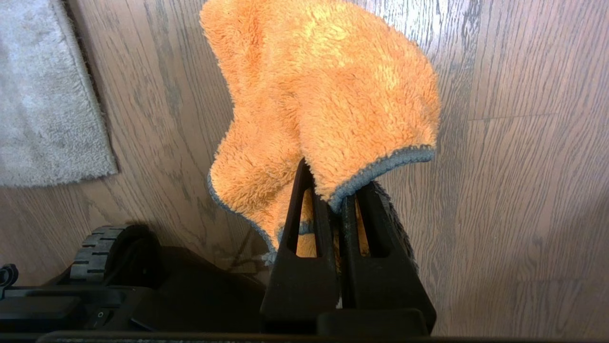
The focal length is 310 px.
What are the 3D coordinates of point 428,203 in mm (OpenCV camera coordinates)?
(192, 47, 480)

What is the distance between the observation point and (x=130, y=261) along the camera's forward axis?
47.9 centimetres

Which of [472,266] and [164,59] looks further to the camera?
[472,266]

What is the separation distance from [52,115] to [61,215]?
0.197 m

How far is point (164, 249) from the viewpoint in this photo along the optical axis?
21.96 inches

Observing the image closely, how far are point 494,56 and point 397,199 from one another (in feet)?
0.769

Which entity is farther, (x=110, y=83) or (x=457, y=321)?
(x=457, y=321)

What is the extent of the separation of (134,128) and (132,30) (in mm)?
140

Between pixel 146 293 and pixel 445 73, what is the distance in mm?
473

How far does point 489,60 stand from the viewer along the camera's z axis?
15.35 inches

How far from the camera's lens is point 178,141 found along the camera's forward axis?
1.553 feet

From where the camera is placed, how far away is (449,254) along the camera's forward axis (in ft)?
1.701

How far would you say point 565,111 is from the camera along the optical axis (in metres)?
0.413

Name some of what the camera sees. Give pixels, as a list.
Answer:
- fluffy orange cloth (329, 81)

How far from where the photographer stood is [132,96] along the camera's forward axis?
448 millimetres

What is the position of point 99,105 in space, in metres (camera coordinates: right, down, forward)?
(-0.311, -0.103, 0.456)

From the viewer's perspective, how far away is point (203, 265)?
56.6 cm
